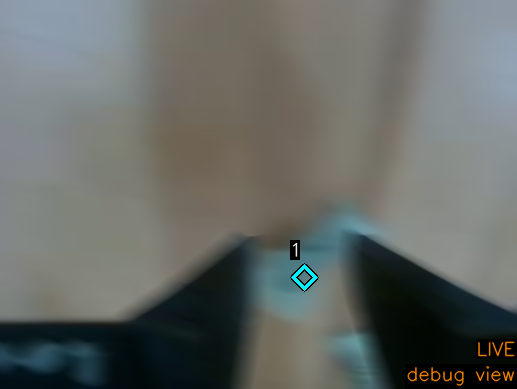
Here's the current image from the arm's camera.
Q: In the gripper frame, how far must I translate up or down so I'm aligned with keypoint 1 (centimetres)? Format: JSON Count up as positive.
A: {"up_cm": -4.7}
